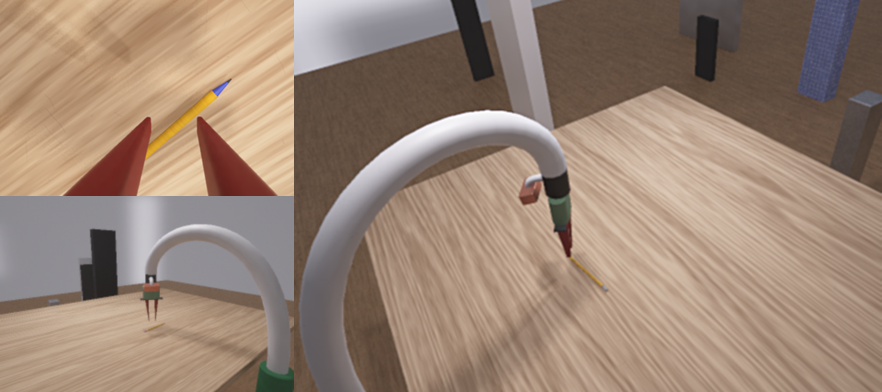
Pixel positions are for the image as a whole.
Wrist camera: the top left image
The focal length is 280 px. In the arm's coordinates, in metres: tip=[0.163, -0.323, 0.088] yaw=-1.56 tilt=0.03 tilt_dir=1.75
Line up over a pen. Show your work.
Pen: at (185, 119)
Spot straight below the gripper: (176, 104)
Gap right in the picture ≈ 0.007 m
Gap up in the picture ≈ -0.009 m
Picture right, in the arm's axes = (cos(yaw), sin(yaw)) = (cos(-1.56), sin(-1.56)) = (0.011, -1.000)
Picture up, in the arm's axes = (-sin(yaw), cos(yaw)) = (1.000, 0.011)
Move = gap right × picture right + gap up × picture up = 0.007 × (0.011, -1.000) + (-0.009) × (1.000, 0.011) = (-0.009, -0.007) m
New position = tip + move = (0.163, -0.323) + (-0.009, -0.007) = (0.154, -0.330) m
Length of the move = √((-0.009)² + (-0.007)²) = 0.011 m
Lined up to begin with (within 0.02 m)? 0.011 < 0.02, so yes
